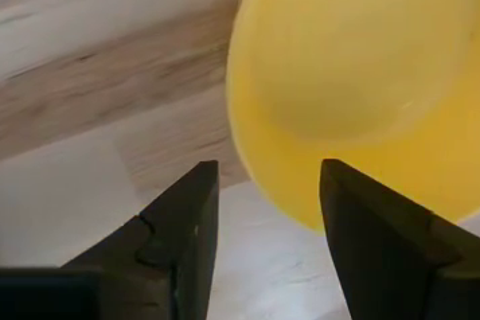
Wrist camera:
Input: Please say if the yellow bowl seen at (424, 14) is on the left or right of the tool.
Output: Going by the photo, right.
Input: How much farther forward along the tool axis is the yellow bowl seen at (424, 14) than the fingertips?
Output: The yellow bowl seen at (424, 14): 6.3 centimeters.
